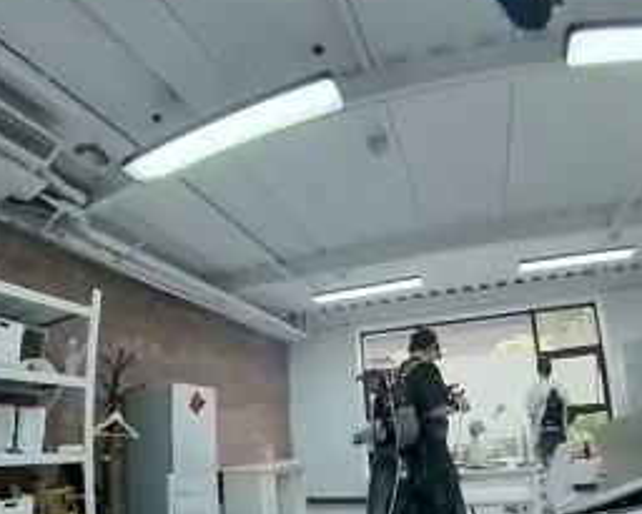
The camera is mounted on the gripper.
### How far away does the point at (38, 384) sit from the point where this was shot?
1.962 m

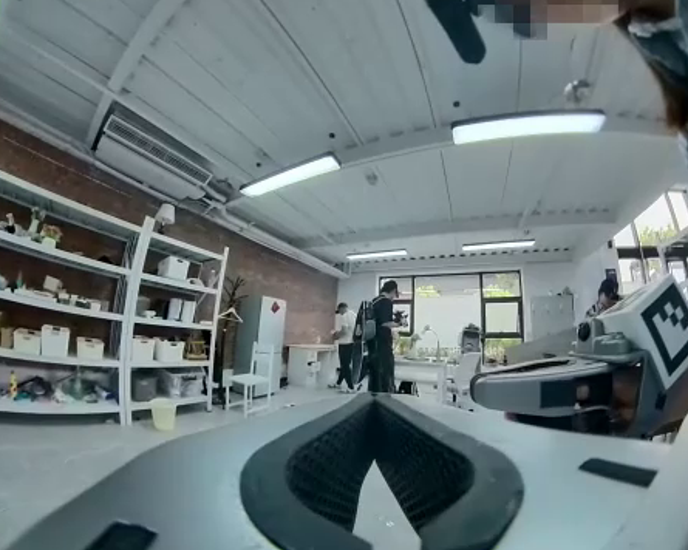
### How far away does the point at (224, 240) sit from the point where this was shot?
3.461 m

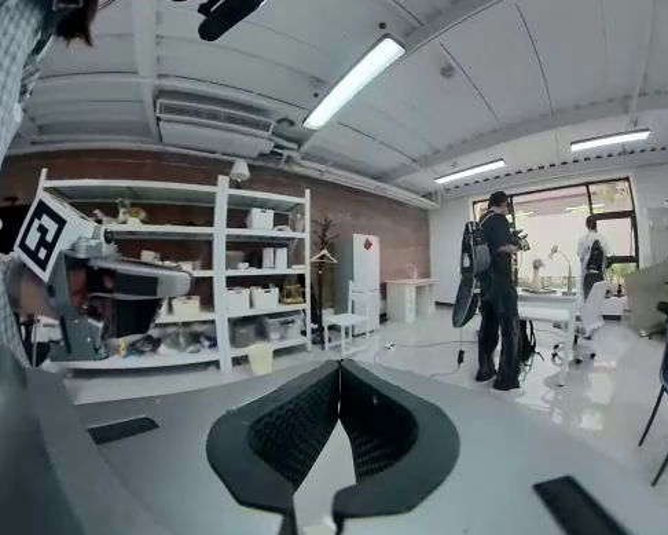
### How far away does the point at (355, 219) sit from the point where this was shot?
3.640 m

